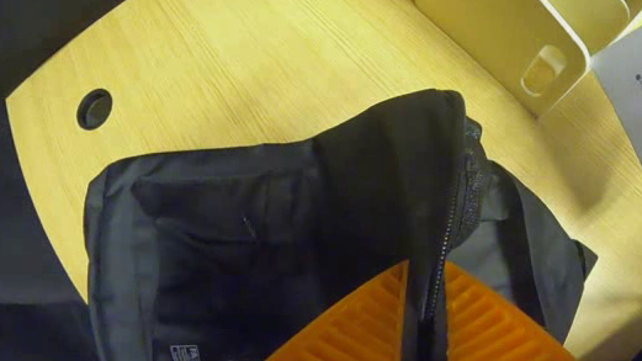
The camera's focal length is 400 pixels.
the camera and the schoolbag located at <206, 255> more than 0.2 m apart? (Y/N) Y
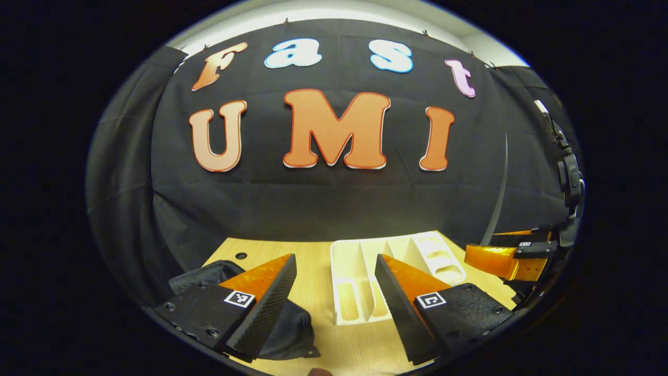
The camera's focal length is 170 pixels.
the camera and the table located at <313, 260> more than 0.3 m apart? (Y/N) Y
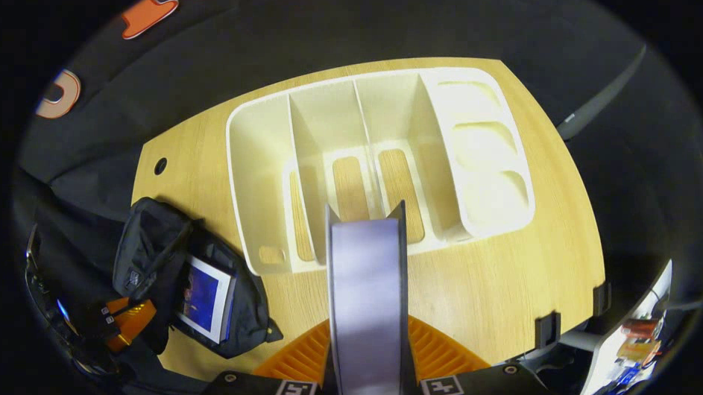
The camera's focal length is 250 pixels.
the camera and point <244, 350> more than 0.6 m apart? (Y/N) N
